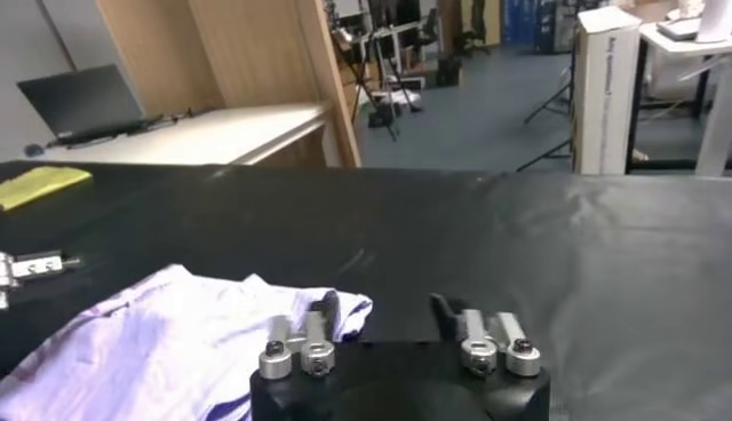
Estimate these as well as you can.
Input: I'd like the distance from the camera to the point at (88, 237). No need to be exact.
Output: About 64 cm.
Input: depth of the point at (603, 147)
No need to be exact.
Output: About 109 cm.
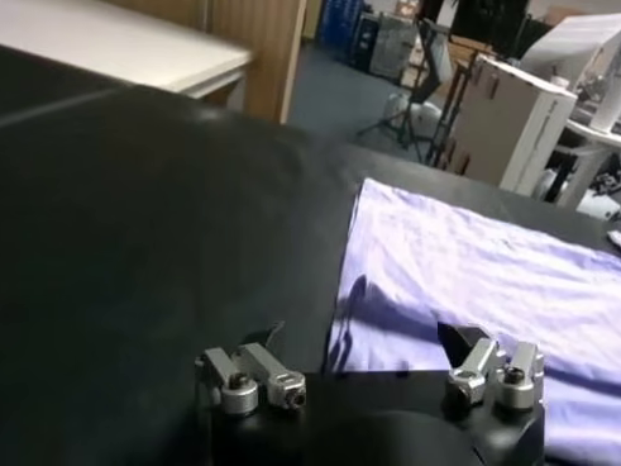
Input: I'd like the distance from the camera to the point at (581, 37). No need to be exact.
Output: About 214 cm.
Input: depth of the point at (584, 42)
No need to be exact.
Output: About 204 cm.
